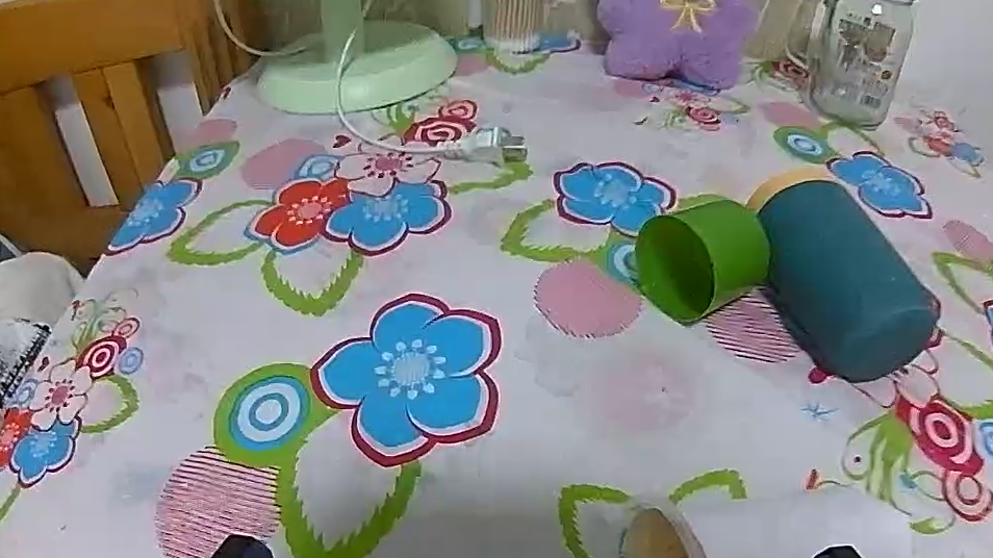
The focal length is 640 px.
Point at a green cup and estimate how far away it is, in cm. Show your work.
Position in the image: (698, 256)
Opposite edges: (677, 208), (723, 305)
Size in the image = √((723 − 677)² + (305 − 208)²) = 107 px
Real size ≈ 5.1 cm
Depth = focal length × real size ÷ size in the image = 640 × 5.1 ÷ 107 = 30.5 cm
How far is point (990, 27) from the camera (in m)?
0.523
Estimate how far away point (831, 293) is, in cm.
27.4
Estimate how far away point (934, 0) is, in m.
0.514
